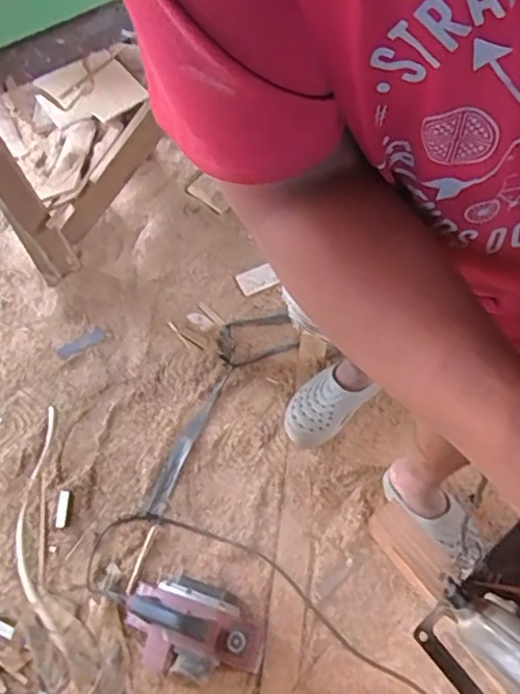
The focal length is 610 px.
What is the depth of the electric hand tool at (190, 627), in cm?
111.1
